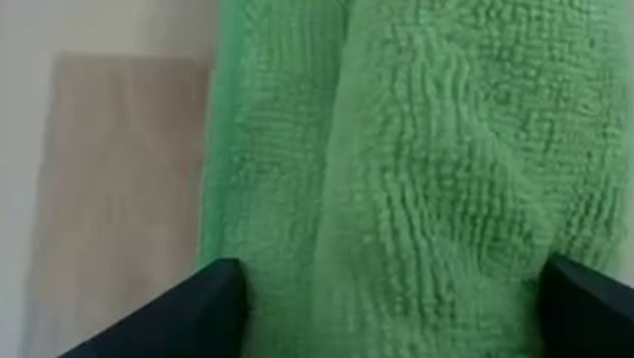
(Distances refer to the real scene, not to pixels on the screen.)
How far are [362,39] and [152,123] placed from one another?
0.140ft

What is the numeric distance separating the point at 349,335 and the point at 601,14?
0.073 m

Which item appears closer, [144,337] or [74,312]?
[144,337]

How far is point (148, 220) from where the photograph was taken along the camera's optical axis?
0.115 meters

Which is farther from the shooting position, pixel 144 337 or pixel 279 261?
pixel 279 261

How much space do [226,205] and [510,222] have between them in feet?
0.159

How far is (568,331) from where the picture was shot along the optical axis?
0.092 metres

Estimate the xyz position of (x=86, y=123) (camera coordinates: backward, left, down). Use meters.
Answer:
(-0.118, 0.043, -0.010)

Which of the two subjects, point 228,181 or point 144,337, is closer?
point 144,337

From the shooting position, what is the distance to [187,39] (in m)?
0.124

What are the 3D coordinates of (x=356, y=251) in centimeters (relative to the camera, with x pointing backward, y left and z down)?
(-9.7, -0.6, 1.1)

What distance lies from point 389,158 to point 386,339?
2.8cm

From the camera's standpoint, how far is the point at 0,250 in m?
0.112

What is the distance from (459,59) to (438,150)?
18 millimetres

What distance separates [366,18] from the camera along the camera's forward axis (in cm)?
10.9

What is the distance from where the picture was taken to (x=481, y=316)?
0.318 ft

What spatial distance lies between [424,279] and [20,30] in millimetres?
89

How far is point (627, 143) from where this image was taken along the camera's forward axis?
0.363 ft

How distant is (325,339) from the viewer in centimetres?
9.7

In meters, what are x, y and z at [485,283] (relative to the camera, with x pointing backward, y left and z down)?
(-0.099, -0.026, 0.016)

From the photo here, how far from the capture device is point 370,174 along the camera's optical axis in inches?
3.90
